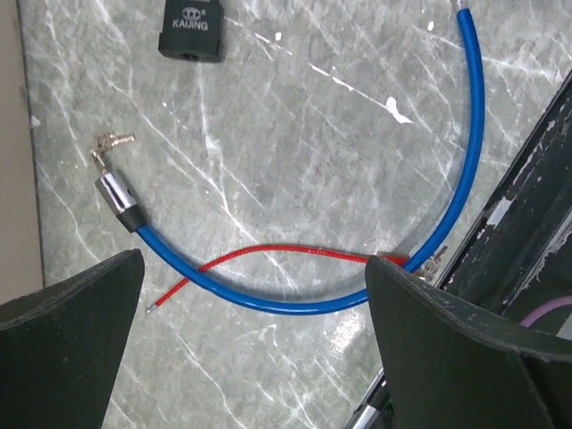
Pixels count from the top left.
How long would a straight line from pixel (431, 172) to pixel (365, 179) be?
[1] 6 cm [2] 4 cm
[1] 6 cm
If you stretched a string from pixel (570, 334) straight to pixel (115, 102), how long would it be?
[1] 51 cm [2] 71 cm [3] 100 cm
[1] 51 cm
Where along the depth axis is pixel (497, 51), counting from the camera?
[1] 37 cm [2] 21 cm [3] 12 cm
[1] 37 cm
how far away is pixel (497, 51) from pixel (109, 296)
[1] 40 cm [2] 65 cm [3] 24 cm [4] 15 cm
[1] 40 cm
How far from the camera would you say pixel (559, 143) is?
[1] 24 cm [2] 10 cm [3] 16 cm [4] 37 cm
[4] 37 cm
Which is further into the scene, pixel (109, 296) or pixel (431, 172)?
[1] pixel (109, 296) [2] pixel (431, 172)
[2] pixel (431, 172)
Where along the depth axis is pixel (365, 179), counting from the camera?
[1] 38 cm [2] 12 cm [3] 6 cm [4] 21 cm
[1] 38 cm
